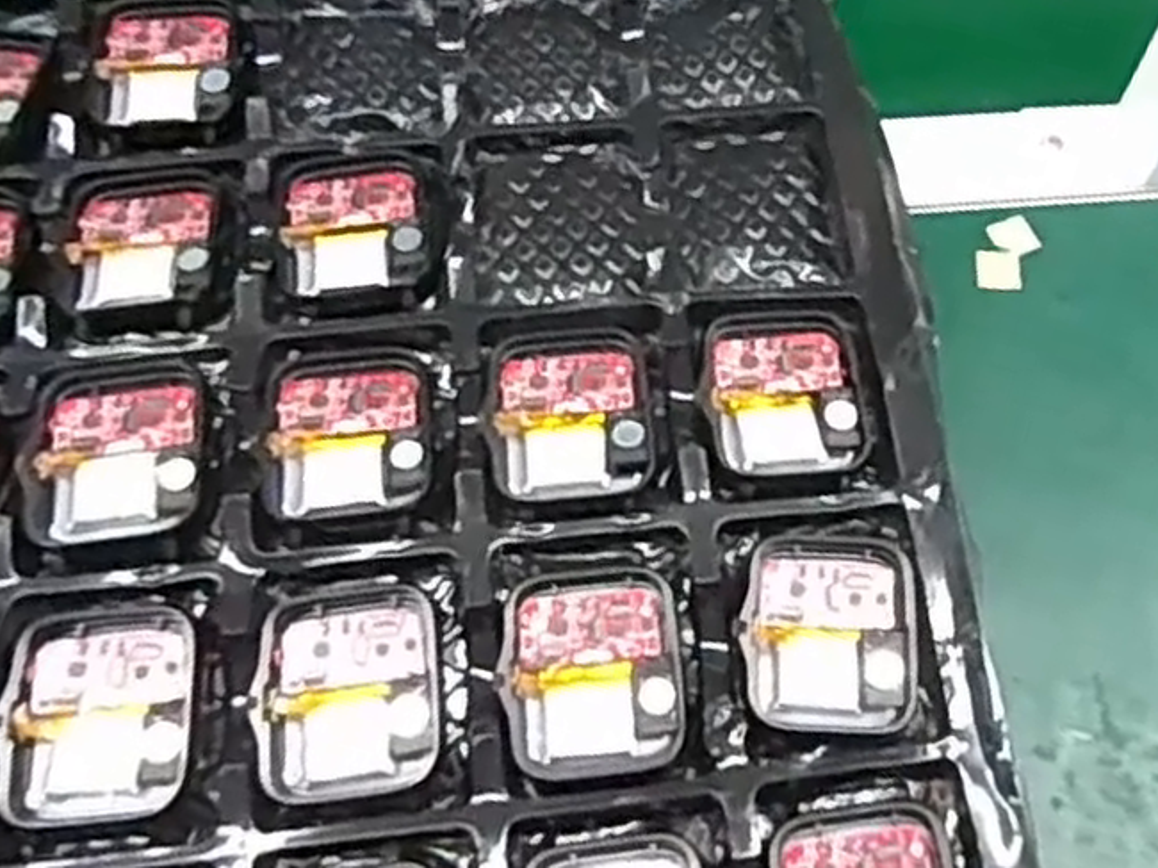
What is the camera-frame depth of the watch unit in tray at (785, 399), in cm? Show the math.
Opposite edges: (705, 401), (861, 402)
Real size across the view ≈ 3.7 cm
Size in pixels = √((861 - 705)² + (402 - 401)²) = 156 px
Focal length ≈ 1240 px
Distance = focal length · real size / size in pixels = 1240 · 3.7 / 156 = 29.4 cm
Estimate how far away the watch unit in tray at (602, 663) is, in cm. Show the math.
Opposite edges: (587, 576), (587, 778)
Real size across the view ≈ 4.3 cm
Size in pixels = 778 - 576 = 202 px
Distance = focal length · real size / size in pixels = 1240 · 4.3 / 202 = 26.4 cm
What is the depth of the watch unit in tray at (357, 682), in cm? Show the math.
Opposite edges: (345, 591), (345, 800)
Real size across the view ≈ 4.4 cm
Size in pixels = 800 - 591 = 209 px
Distance = focal length · real size / size in pixels = 1240 · 4.4 / 209 = 26.1 cm
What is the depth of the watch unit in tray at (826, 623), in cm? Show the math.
Opposite edges: (826, 538), (826, 732)
Real size across the view ≈ 4.2 cm
Size in pixels = 732 - 538 = 194 px
Distance = focal length · real size / size in pixels = 1240 · 4.2 / 194 = 26.8 cm
